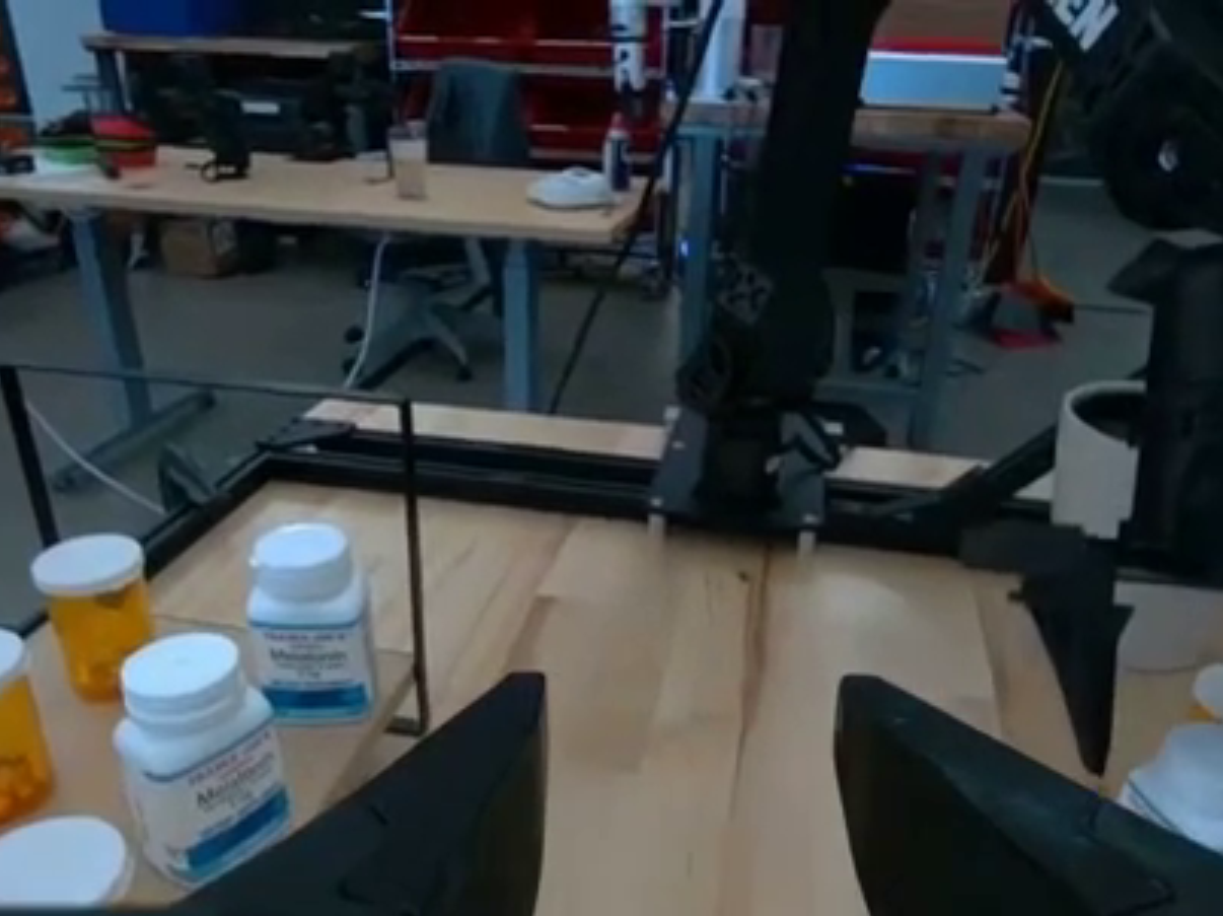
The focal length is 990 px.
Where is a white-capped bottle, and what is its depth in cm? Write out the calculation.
Pixel: (311, 588)
Edge pixels: (302, 524), (317, 721)
Apparent size = √((317 - 302)² + (721 - 524)²) = 198 px
True size ≈ 8.8 cm
Distance from the camera = focal length × true size / apparent size = 990 × 8.8 / 198 = 44.0 cm
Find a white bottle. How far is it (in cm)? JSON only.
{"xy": [202, 762], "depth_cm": 34.4}
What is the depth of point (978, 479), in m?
0.679
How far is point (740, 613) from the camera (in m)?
0.628
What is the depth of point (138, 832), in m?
0.388
